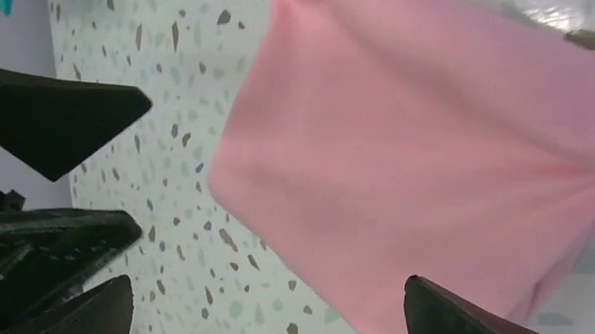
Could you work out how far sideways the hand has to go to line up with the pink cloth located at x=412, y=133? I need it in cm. 7.6 right
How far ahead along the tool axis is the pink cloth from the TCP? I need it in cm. 11.8
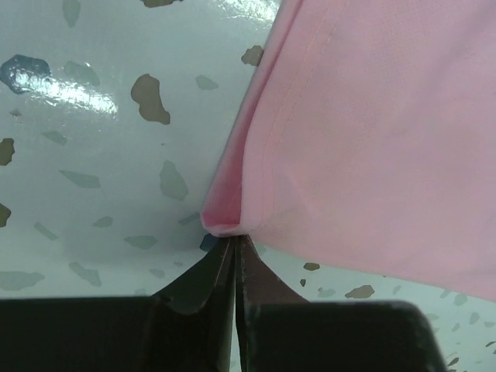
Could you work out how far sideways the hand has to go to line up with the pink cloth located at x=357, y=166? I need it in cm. 5.9 right
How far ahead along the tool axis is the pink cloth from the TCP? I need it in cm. 2.5
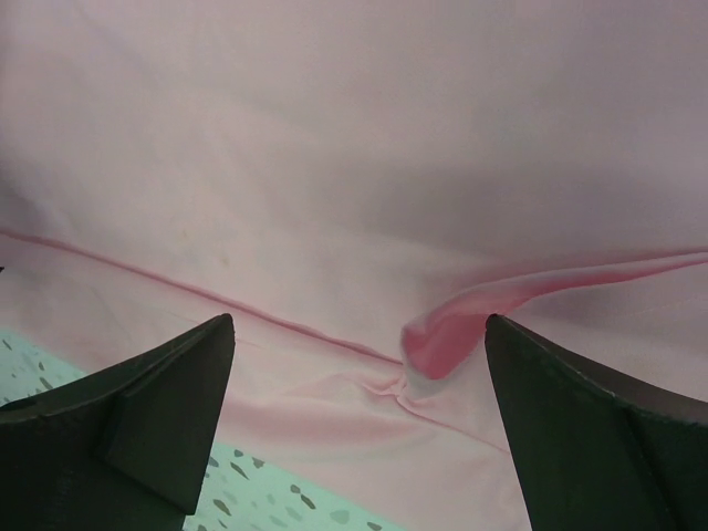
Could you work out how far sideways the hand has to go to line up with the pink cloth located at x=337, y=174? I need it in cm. 0.9 left
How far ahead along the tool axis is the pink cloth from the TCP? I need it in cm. 6.5
